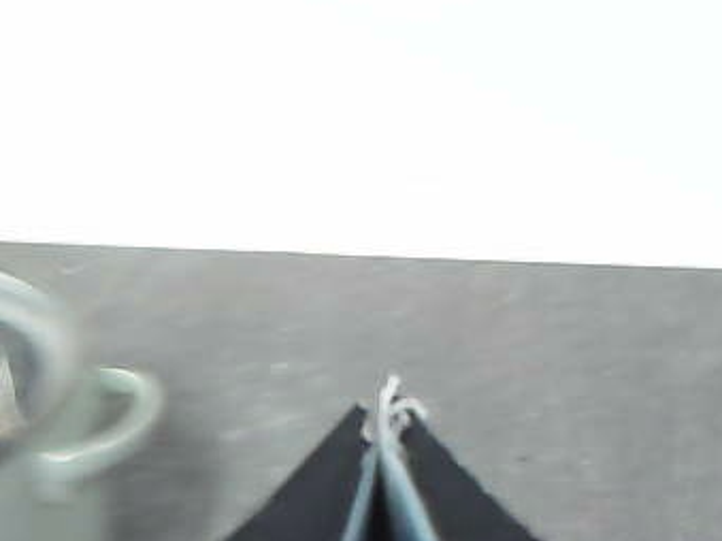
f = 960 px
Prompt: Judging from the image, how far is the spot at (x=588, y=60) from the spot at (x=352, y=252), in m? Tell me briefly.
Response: I'd say 0.259 metres.

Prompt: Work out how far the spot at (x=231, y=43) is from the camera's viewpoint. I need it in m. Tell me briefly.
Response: Approximately 0.768 metres.

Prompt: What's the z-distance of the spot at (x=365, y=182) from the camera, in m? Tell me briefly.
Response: 0.810 metres from the camera.

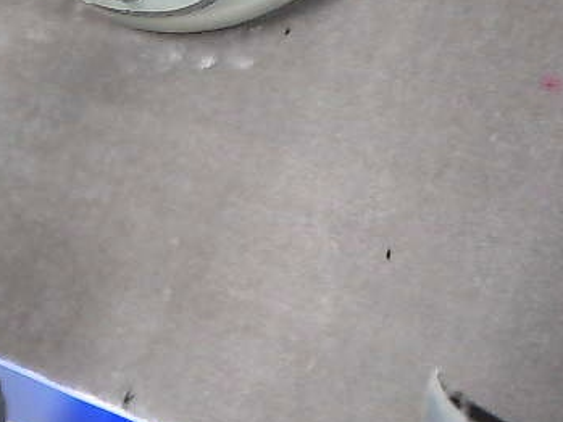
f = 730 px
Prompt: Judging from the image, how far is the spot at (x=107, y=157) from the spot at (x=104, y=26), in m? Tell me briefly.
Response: I'd say 0.101 metres.

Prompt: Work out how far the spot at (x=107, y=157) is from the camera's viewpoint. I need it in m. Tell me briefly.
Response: Approximately 0.450 metres.

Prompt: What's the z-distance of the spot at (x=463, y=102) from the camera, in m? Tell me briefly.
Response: 0.424 metres from the camera.

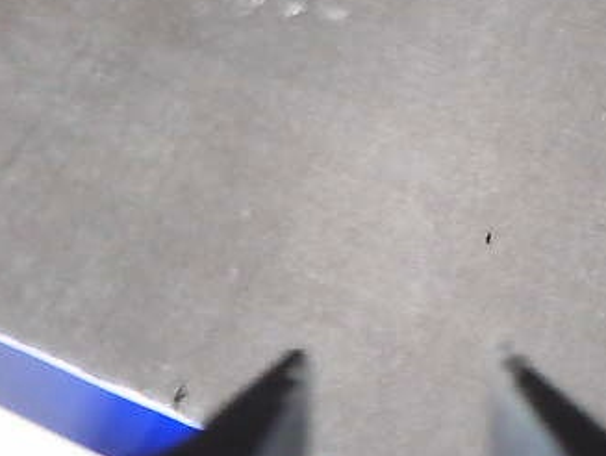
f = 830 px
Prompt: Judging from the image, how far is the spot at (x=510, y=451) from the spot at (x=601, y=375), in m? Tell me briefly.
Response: I'd say 0.262 metres.

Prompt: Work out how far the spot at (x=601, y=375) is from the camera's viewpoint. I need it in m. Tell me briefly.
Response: Approximately 0.355 metres.

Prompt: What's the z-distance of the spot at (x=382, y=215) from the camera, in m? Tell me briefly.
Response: 0.408 metres from the camera.

